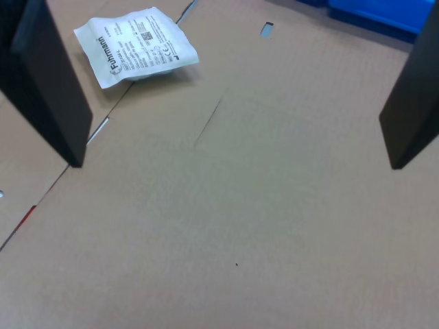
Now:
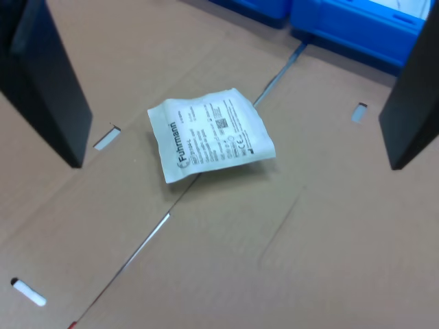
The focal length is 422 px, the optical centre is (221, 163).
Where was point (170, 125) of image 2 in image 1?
[98, 39]
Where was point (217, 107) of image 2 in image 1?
[141, 23]
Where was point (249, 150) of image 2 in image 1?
[175, 56]
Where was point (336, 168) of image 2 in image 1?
[252, 73]
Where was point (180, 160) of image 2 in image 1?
[112, 67]
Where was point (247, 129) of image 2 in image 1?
[171, 40]
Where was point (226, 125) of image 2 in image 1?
[151, 37]
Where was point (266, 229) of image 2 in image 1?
[197, 123]
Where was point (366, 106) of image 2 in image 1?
[272, 24]
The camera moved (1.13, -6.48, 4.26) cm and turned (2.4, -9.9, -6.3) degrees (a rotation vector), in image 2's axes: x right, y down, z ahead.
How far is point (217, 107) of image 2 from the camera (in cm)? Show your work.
Match in image 1: (141, 23)
Lens distortion: small
Corrected for the turn = (141, 23) rotated by (-2.4, 9.9, 6.3) degrees = (230, 40)
Parallax in y = 40 - 107 = -67 px
Pixels from centre = 40 - 163 = -123 px
Depth = (focal length · move down - pixels from centre · move ahead) / parallax = (422 · (-6.48) - (-123) · 4.26) / (-67) = (-2734.56 - (-523.98)) / (-67) = -2210.58 / (-67) = 33.0 cm
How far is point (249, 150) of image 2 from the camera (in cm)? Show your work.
Match in image 1: (175, 56)
Lens distortion: small
Corrected for the turn = (175, 56) rotated by (-2.4, 9.9, 6.3) degrees = (259, 74)
Parallax in y = 74 - 150 = -76 px
Pixels from centre = 74 - 163 = -89 px
Depth = (focal length · move down - pixels from centre · move ahead) / parallax = (422 · (-6.48) - (-89) · 4.26) / (-76) = (-2734.56 - (-379.14)) / (-76) = -2355.42 / (-76) = 31.0 cm
